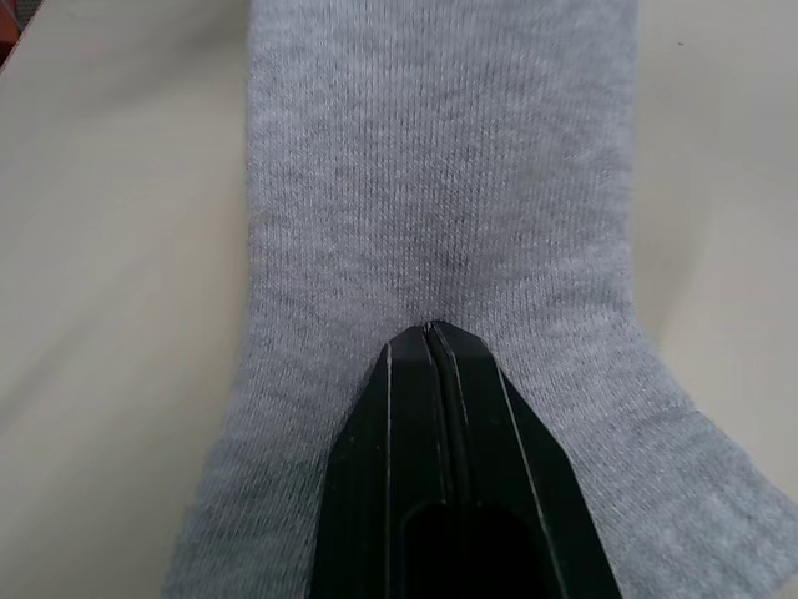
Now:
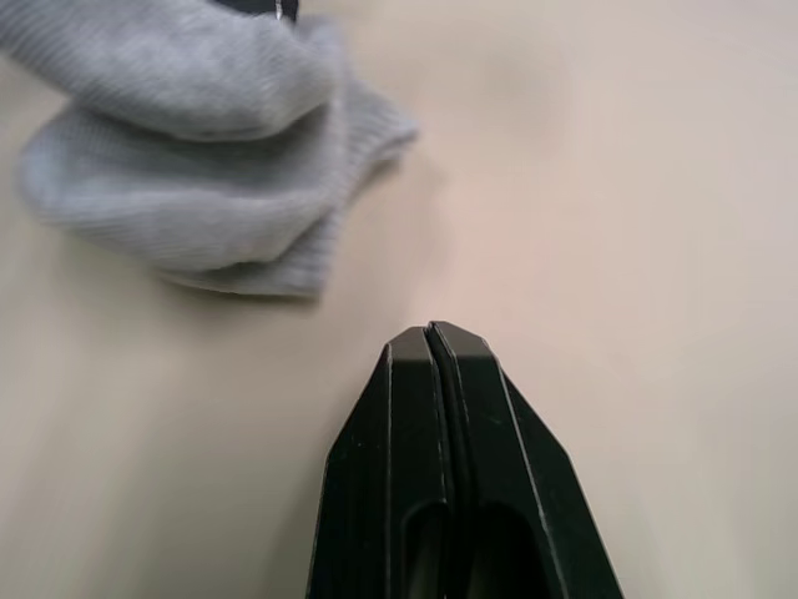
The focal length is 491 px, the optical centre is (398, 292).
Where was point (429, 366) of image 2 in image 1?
on the gripper
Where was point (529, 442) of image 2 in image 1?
on the gripper
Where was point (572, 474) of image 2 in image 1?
on the gripper
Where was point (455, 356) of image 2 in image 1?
on the gripper
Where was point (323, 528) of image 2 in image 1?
on the gripper
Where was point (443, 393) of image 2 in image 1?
on the gripper
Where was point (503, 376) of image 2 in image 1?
on the gripper
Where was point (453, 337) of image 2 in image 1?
on the gripper
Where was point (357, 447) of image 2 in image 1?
on the gripper
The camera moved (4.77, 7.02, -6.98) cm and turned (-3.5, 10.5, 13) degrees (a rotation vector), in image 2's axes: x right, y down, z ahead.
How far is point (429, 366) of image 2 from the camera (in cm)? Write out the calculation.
Same point in image 1: it moves with the camera, so can't triangulate
Estimated depth ≈ 7.2 cm
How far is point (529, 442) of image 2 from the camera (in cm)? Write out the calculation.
Same point in image 1: it moves with the camera, so can't triangulate
Estimated depth ≈ 6.3 cm
